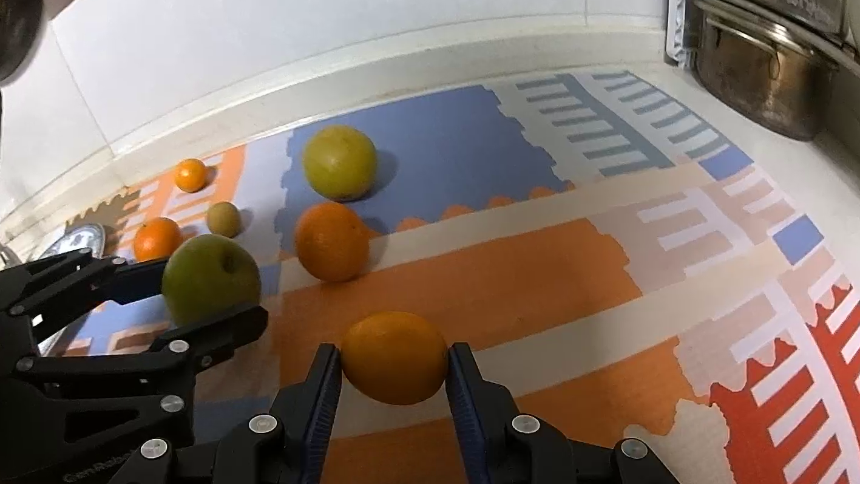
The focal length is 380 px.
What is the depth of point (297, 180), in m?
0.280
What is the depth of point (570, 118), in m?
0.269
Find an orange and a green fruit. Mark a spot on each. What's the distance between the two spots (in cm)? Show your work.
Orange: at (392, 354), depth ≈ 10.4 cm
Green fruit: at (210, 274), depth ≈ 14.6 cm
Offset across the image ≈ 8.0 cm
Depth offset = 14.6 − 10.4 = 4.2 cm
Straight-line distance = √(offset across the image² + depth offset²) = √(8.0² + 4.2²) = 9.0 cm
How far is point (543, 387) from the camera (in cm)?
13.5
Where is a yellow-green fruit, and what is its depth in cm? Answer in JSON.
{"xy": [338, 156], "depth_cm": 21.8}
